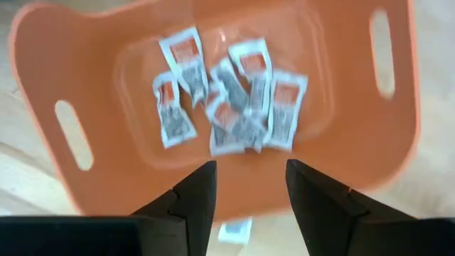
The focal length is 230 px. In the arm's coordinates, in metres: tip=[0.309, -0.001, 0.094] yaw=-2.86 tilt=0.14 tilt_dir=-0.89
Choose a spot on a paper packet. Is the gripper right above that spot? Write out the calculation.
Paper packet: pixel (289, 82)
Where the gripper would land: (246, 126)
Error right in the picture ~ 0.035 m
Error up in the picture ~ 0.037 m
Picture right, in the arm's axes = (cos(yaw), sin(yaw)) = (cos(-2.86), sin(-2.86)) = (-0.961, -0.278)
Picture up, in the arm's axes = (-sin(yaw), cos(yaw)) = (0.278, -0.961)
Move = error right * picture right + error up * picture up = 0.035 * (-0.961, -0.278) + 0.037 * (0.278, -0.961) = (-0.023, -0.045) m
Goal = tip + move = (0.309, -0.001) + (-0.023, -0.045) = (0.286, -0.046) m
Distance to move = sqrt((-0.023)**2 + (-0.045)**2) = 0.051 m
Lined up (within 0.02 m)? 0.051 >= 0.02, so no
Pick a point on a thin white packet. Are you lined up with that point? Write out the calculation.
Thin white packet: pixel (178, 127)
Where the gripper would land: (246, 126)
Error right in the picture ~ -0.060 m
Error up in the picture ~ -0.001 m
Picture right, in the arm's axes = (cos(yaw), sin(yaw)) = (cos(-2.86), sin(-2.86)) = (-0.961, -0.278)
Picture up, in the arm's axes = (-sin(yaw), cos(yaw)) = (0.278, -0.961)
Move = error right * picture right + error up * picture up = -0.060 * (-0.961, -0.278) + (-0.001) * (0.278, -0.961) = (0.057, 0.018) m
Goal = tip + move = (0.309, -0.001) + (0.057, 0.018) = (0.366, 0.017) m
Distance to move = sqrt(0.057**2 + 0.018**2) = 0.060 m
Lined up (within 0.02 m)? 0.060 >= 0.02, so no
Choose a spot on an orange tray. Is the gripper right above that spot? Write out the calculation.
Orange tray: pixel (87, 59)
Where the gripper would land: (246, 126)
Error right in the picture ~ -0.116 m
Error up in the picture ~ 0.055 m
Picture right, in the arm's axes = (cos(yaw), sin(yaw)) = (cos(-2.86), sin(-2.86)) = (-0.961, -0.278)
Picture up, in the arm's axes = (-sin(yaw), cos(yaw)) = (0.278, -0.961)
Move = error right * picture right + error up * picture up = -0.116 * (-0.961, -0.278) + 0.055 * (0.278, -0.961) = (0.127, -0.021) m
Goal = tip + move = (0.309, -0.001) + (0.127, -0.021) = (0.436, -0.022) m
Distance to move = sqrt(0.127**2 + (-0.021)**2) = 0.129 m
Lined up (within 0.02 m)? 0.129 >= 0.02, so no
